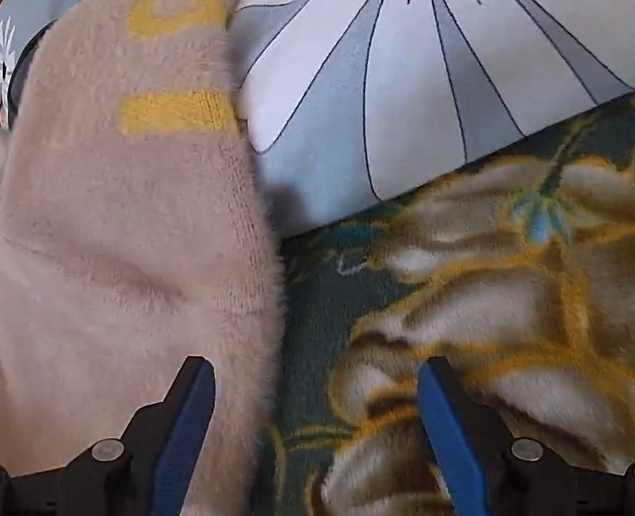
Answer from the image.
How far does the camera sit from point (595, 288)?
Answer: Roughly 0.098 metres
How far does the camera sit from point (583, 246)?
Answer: Roughly 0.104 metres
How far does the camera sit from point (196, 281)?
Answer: Roughly 0.152 metres
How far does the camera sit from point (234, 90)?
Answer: Roughly 0.152 metres
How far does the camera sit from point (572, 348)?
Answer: Roughly 0.097 metres
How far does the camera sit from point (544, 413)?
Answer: Roughly 0.095 metres
